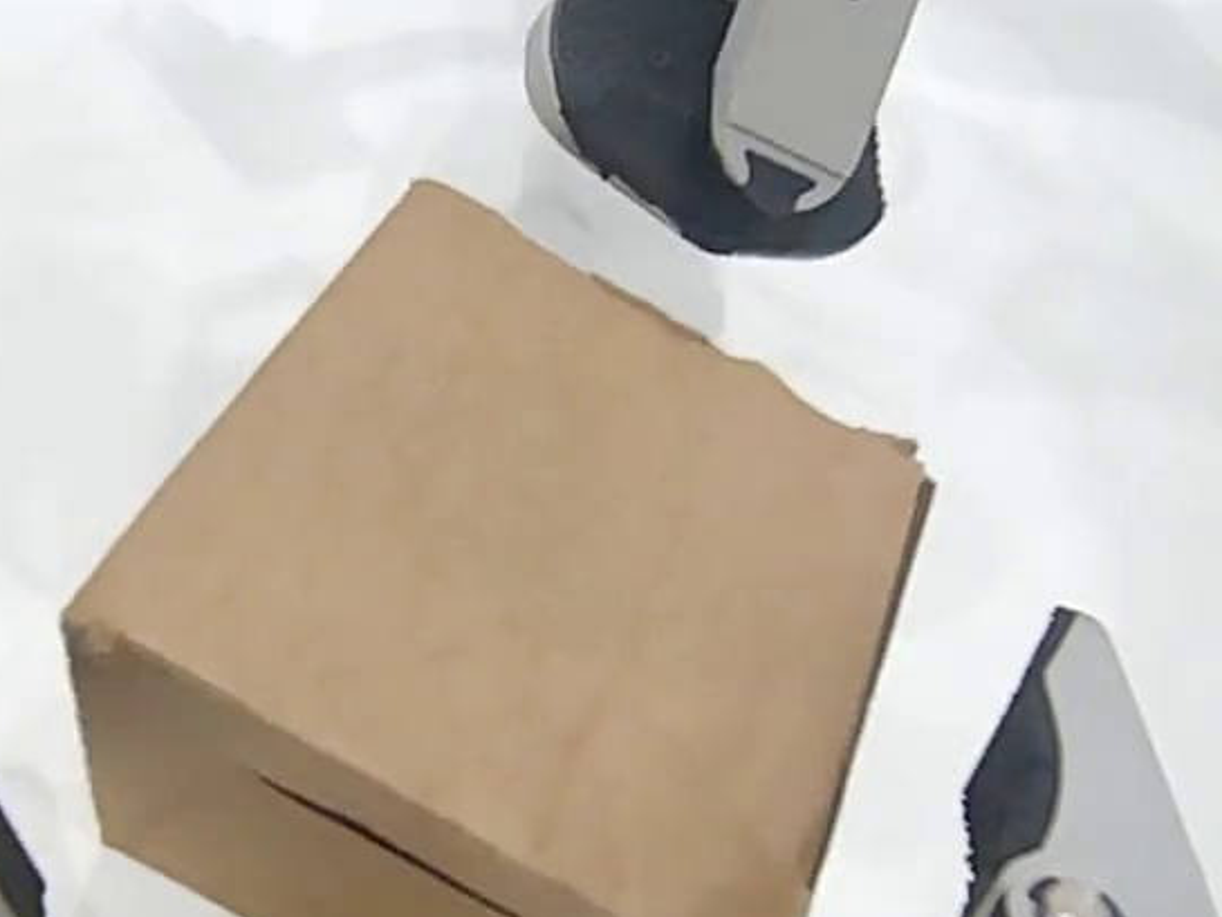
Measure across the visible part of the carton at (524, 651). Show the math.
Actual span ≈ 8.0 cm
Opposite edges: (183, 462), (832, 822)
Apparent span = √((832 - 183)² + (822 - 462)²) = 742 px
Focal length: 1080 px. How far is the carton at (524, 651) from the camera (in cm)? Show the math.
Depth = focal length · actual span / apparent span = 1080 · 8.0 / 742 = 11.6 cm
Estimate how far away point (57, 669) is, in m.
0.182
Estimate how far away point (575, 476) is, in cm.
12.8
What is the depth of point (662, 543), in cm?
12.7
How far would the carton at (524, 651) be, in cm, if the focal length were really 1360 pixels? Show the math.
Depth = focal length · actual span / apparent span = 1360 · 8.0 / 742 = 14.7 cm
